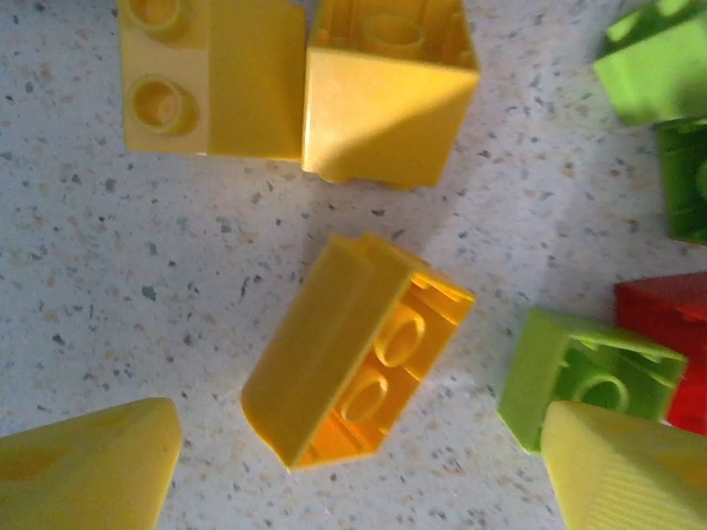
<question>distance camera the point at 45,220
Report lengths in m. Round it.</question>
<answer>It's roughly 0.11 meters from the lens.</answer>
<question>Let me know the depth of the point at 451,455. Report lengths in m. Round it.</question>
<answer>Somewhere near 0.13 meters.</answer>
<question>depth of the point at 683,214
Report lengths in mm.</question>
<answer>Roughly 112 millimeters.</answer>
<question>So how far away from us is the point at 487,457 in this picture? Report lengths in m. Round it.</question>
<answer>It's about 0.13 meters away.</answer>
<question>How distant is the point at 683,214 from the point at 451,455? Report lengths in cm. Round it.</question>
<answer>Roughly 9 centimeters.</answer>
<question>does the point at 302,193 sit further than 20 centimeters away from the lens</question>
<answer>No</answer>
